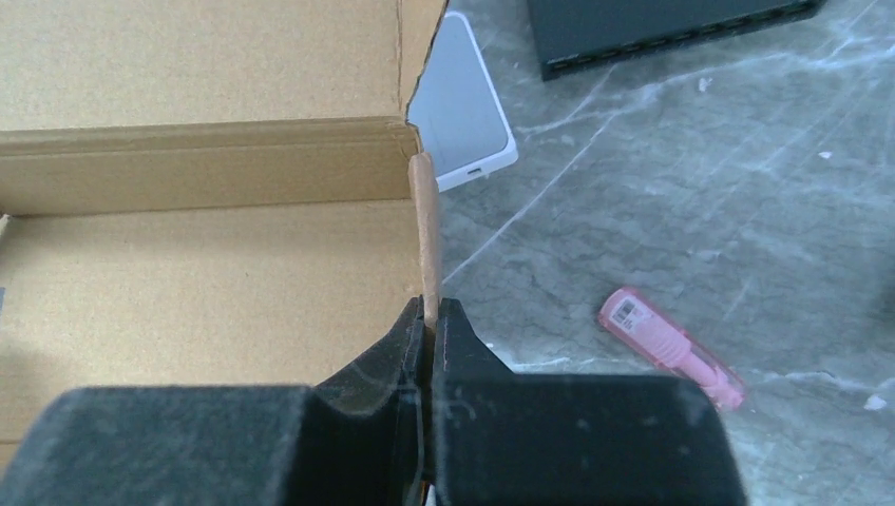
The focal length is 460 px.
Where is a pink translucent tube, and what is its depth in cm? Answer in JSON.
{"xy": [629, 316], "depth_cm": 25.1}
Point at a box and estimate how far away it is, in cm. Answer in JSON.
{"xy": [209, 139], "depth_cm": 14.0}
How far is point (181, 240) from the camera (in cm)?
18.2
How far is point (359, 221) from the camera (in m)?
0.18
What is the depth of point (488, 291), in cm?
28.4
